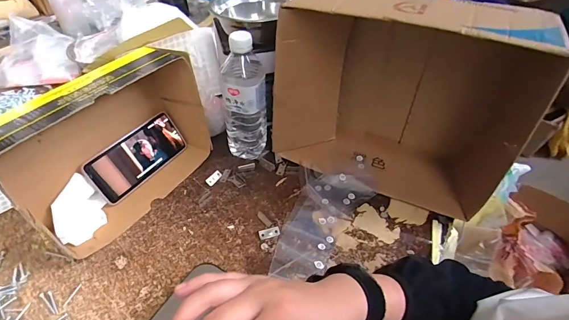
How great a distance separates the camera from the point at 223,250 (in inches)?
17.92

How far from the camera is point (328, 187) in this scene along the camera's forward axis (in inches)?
21.34

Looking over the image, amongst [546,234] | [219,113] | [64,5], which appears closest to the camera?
[219,113]

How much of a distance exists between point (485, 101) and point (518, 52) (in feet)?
0.304

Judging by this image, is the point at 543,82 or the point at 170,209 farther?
the point at 170,209

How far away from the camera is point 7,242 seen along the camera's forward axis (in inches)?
17.81

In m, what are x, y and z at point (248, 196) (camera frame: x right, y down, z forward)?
(-0.059, 0.058, 0.529)

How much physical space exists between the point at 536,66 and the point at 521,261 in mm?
738

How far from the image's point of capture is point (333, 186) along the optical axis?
54.2cm

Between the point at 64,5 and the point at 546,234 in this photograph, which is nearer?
the point at 64,5

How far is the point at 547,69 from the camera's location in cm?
33.8

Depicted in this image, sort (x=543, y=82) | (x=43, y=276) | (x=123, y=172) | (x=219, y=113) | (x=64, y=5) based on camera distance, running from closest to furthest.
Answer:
(x=543, y=82) → (x=43, y=276) → (x=123, y=172) → (x=219, y=113) → (x=64, y=5)

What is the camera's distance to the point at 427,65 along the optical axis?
48.5cm

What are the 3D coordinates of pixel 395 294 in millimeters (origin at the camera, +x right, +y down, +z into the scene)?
(104, 128, 321)

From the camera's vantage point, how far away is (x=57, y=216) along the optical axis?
17.67 inches

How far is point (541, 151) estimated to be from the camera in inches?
76.96

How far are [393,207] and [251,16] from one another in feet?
1.316

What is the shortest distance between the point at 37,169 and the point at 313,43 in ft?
1.392

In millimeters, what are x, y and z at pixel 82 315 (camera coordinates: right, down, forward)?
(-245, 189, 386)

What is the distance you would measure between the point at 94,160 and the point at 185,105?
0.163 metres

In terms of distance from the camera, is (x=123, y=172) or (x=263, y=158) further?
(x=263, y=158)

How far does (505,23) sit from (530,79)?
0.074 m

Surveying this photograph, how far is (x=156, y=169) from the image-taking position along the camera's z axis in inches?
21.51
